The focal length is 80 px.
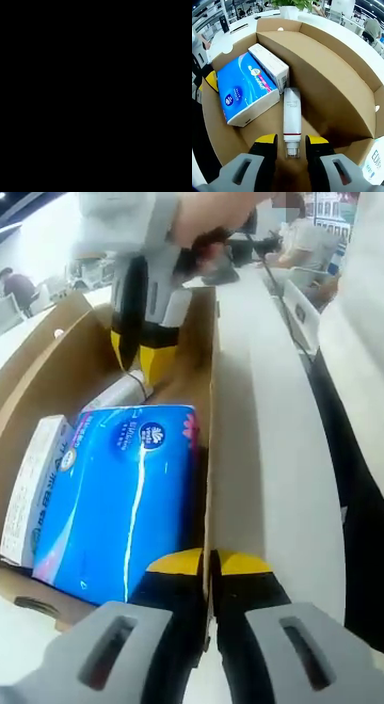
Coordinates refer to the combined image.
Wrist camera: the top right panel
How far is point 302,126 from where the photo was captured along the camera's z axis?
0.468ft

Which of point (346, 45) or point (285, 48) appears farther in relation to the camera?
point (346, 45)

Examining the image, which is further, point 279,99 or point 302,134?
point 279,99

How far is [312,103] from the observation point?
0.446 ft

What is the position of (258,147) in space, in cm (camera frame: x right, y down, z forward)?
(-2.8, 4.9, 6.5)

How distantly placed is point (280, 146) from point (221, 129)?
10.3cm

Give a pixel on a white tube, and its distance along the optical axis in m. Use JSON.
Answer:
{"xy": [291, 116], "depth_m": 0.125}

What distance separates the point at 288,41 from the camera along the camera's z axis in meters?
0.129

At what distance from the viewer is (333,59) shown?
0.135 metres

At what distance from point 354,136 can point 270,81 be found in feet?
0.492

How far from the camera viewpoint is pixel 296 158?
119 mm

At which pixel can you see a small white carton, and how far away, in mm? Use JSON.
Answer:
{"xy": [269, 64], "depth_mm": 125}

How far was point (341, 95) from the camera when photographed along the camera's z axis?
0.249ft

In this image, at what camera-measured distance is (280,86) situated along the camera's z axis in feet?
0.470

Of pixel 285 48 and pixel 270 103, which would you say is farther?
pixel 270 103

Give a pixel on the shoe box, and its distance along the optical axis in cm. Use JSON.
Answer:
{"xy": [342, 76], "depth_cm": 10.0}

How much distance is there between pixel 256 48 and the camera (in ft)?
0.483

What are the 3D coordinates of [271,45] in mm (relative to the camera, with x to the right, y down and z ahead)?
(-30, -91, 130)

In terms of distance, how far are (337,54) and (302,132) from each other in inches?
8.03

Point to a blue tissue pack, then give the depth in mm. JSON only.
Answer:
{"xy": [244, 90], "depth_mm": 111}

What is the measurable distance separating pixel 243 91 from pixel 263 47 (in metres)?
0.101
